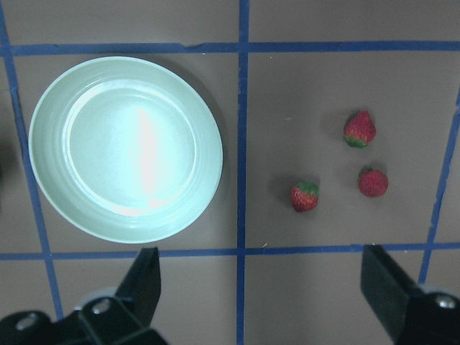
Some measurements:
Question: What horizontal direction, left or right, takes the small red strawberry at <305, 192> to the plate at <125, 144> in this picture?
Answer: Left.

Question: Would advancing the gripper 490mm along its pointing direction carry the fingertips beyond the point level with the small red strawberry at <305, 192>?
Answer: Yes.

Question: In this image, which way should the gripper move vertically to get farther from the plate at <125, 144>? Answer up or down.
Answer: Down.

